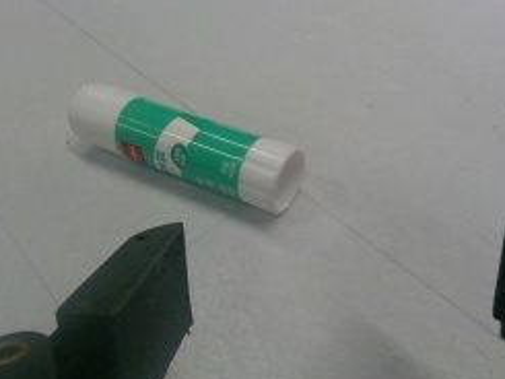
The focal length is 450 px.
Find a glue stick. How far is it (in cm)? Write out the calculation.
Pixel: (240, 163)
Edge pixels: (173, 174), (195, 116)
Size in the image = sqrt((195 - 173)**2 + (174 - 116)**2) = 62 px
Real size ~ 2.3 cm
Depth = focal length * real size / size in the image = 450 * 2.3 / 62 = 16.7 cm
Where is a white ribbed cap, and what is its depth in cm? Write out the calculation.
Pixel: (97, 104)
Edge pixels: (88, 141), (107, 87)
Size in the image = sqrt((107 - 88)**2 + (141 - 87)**2) = 57 px
Real size ~ 2.3 cm
Depth = focal length * real size / size in the image = 450 * 2.3 / 57 = 18.2 cm
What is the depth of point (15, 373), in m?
0.06
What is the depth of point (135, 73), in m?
0.23
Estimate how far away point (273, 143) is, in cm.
15.9
